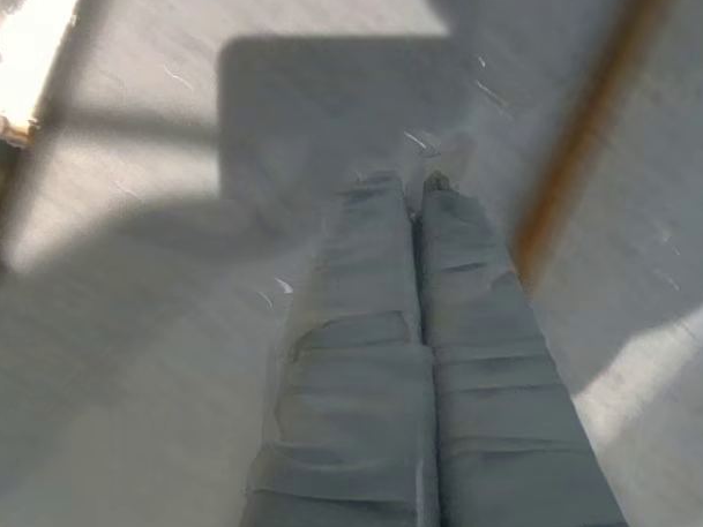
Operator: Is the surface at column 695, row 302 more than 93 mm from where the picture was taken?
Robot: yes
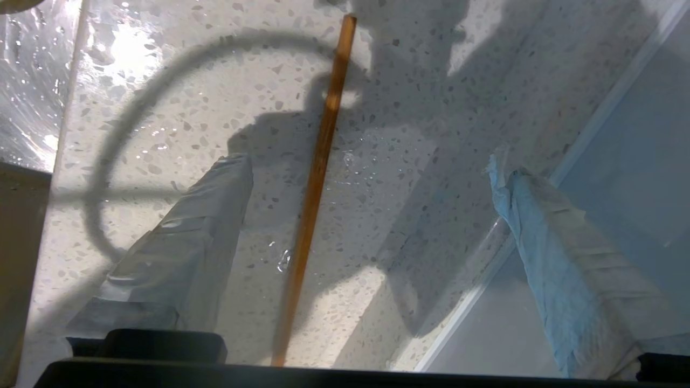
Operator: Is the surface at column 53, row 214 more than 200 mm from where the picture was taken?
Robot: no
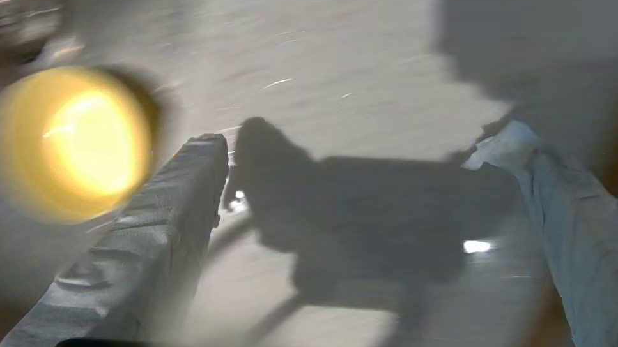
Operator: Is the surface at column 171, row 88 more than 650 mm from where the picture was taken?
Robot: no
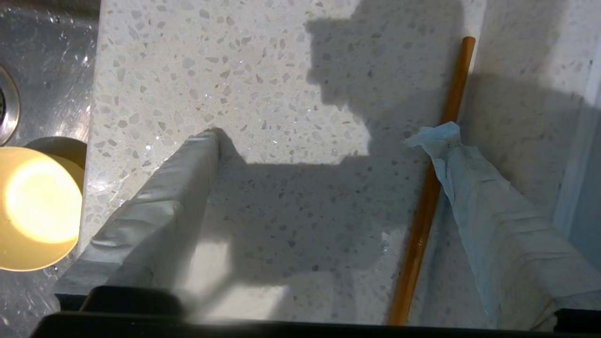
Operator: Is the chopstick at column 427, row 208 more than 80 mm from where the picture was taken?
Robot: yes
